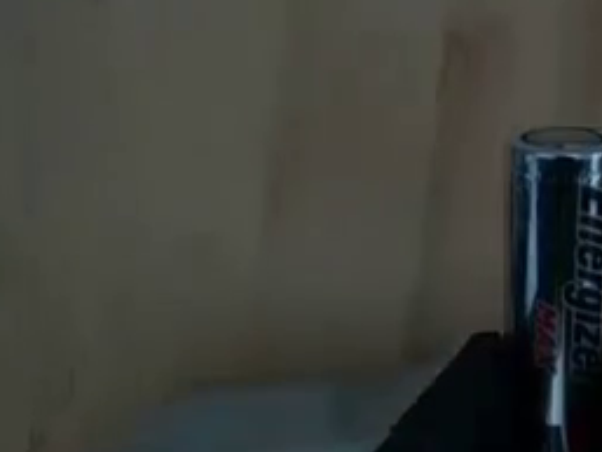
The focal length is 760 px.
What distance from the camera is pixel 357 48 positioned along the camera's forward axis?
209 mm

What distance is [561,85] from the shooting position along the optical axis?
0.674ft

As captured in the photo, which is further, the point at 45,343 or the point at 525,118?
the point at 45,343

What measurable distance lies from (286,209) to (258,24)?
5.1 cm

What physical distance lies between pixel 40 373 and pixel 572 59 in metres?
0.176

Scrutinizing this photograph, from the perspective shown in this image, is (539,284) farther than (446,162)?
No

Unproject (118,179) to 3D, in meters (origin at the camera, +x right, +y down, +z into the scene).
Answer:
(-0.048, -0.013, 0.224)

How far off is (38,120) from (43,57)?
0.66 inches

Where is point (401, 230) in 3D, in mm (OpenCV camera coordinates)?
(29, 1, 219)

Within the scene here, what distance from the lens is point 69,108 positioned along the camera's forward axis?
221mm

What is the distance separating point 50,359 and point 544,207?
18.7cm

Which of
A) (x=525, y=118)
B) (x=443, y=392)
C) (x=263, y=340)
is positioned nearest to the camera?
(x=443, y=392)

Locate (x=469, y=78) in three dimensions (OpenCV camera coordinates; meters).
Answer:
(0.047, -0.041, 0.208)

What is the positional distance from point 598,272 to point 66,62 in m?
0.171

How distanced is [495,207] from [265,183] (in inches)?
2.57

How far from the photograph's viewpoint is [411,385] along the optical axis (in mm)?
226

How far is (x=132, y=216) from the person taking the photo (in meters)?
0.226

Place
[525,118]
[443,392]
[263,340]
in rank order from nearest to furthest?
1. [443,392]
2. [525,118]
3. [263,340]

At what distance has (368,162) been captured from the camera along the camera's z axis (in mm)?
216

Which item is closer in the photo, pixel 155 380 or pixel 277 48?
pixel 277 48

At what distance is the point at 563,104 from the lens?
0.677 feet

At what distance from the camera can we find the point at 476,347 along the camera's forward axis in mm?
94

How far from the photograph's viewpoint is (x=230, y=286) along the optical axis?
22.7 centimetres
